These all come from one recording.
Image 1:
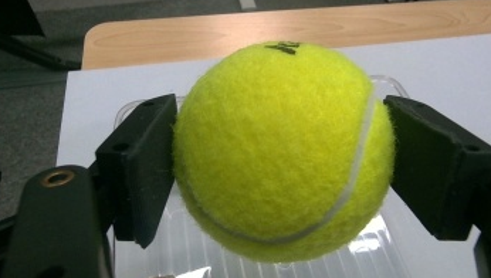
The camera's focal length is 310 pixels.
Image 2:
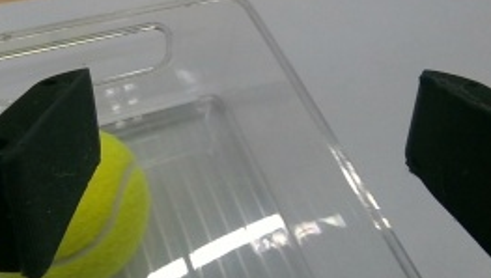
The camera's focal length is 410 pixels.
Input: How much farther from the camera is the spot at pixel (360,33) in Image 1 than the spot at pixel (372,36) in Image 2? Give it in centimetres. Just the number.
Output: 7.0
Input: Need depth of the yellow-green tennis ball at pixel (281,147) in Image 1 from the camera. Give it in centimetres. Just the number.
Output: 6.0
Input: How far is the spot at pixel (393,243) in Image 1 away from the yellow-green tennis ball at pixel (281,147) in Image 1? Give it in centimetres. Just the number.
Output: 17.7
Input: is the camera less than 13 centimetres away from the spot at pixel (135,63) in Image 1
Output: Nope.
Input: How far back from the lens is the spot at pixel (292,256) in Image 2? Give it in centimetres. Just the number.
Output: 20.1
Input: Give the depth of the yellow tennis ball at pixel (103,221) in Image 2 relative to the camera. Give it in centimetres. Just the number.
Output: 14.4
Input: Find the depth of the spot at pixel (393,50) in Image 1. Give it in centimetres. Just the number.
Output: 31.4
